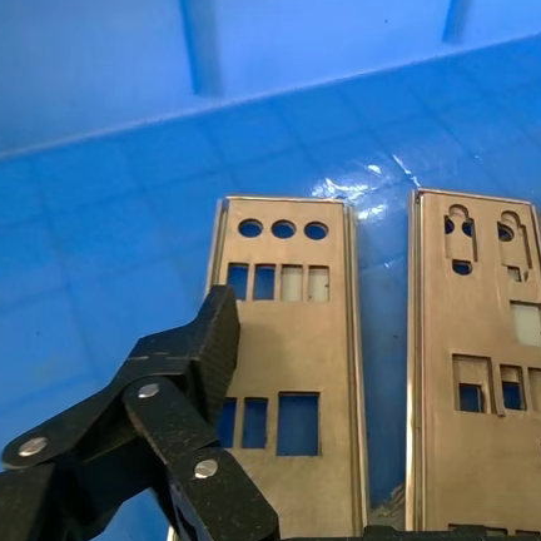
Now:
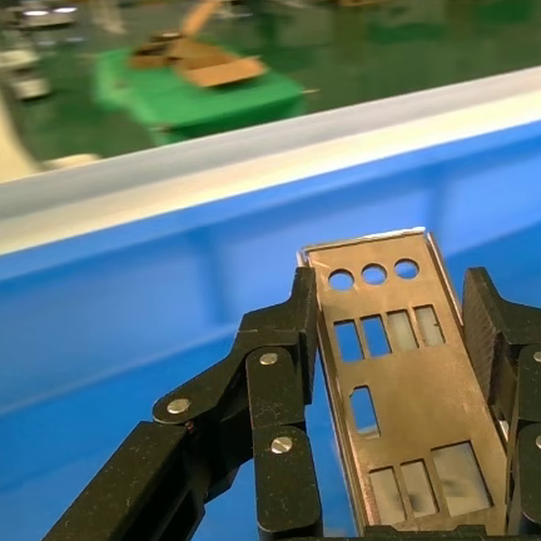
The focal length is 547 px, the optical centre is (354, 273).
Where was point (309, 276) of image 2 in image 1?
on the gripper
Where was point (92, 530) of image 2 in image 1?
on the gripper
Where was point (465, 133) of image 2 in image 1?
out of view
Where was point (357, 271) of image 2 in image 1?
moved
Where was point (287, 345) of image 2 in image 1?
on the gripper
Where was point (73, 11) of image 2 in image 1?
out of view
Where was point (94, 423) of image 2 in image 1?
[47, 192]
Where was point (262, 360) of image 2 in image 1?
on the gripper
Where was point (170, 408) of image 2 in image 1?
on the gripper
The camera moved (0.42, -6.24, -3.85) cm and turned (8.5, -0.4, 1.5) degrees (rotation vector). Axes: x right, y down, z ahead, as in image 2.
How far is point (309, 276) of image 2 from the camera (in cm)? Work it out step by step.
In image 1: it moves with the camera, so can't triangulate
Depth by eye ≈ 15.9 cm
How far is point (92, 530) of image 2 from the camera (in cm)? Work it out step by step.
In image 1: it moves with the camera, so can't triangulate
Depth by eye ≈ 7.9 cm
